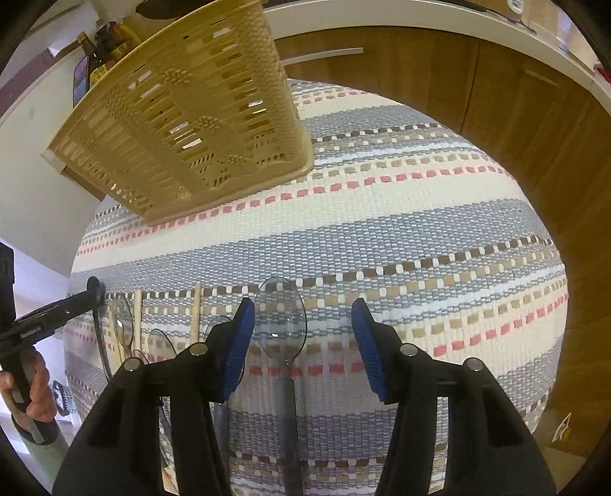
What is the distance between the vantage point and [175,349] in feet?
0.517

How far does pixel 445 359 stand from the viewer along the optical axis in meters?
0.117

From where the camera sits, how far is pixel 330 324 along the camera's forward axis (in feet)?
0.467

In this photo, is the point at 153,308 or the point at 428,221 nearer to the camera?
the point at 428,221

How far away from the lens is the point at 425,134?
0.179m

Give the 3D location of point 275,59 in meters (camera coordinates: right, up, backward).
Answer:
(-0.017, 0.106, -0.100)

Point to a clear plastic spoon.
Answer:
[281,321]

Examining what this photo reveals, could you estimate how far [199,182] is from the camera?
17.2 cm

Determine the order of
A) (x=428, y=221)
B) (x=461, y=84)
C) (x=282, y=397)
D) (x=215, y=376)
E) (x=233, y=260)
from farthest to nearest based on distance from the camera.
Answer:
(x=461, y=84) → (x=233, y=260) → (x=428, y=221) → (x=282, y=397) → (x=215, y=376)

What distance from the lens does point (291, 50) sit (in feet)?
0.834

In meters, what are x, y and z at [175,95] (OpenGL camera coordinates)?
(-0.072, 0.085, -0.096)

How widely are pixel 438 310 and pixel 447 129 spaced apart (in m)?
0.170

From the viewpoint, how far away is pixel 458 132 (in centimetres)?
40.4

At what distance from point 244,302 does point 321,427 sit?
0.312 ft

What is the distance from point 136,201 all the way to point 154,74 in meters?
0.134

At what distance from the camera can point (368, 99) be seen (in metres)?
0.208

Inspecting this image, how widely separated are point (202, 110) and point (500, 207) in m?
0.227

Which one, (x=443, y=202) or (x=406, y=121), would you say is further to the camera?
(x=406, y=121)
